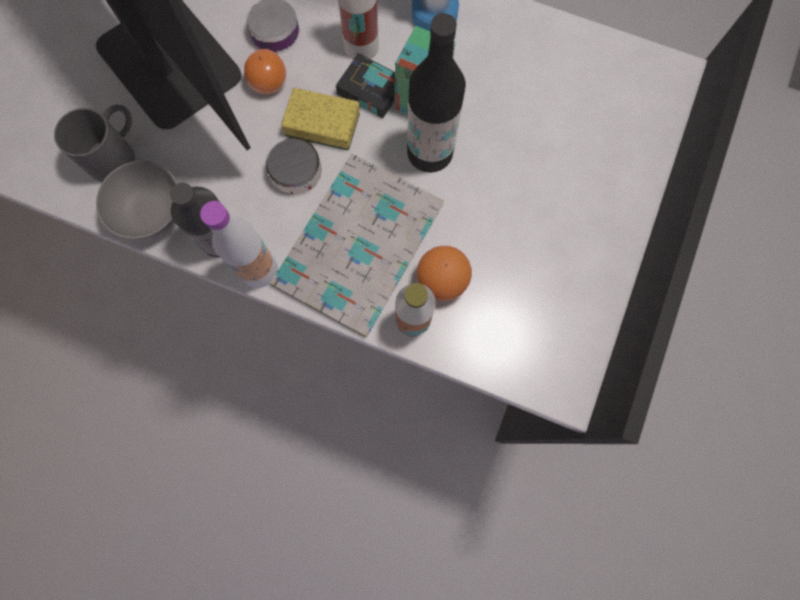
[INFO] distance camera to the bottle at column 414, row 309: 76.5 cm
[INFO] the book at column 358, row 244 depth (from camera): 91.1 cm
[INFO] lens-to-sponge at column 320, row 118 distance: 93.9 cm
[INFO] 3D dist the bowl at column 136, row 200 to the bottle at column 414, row 309: 50.1 cm
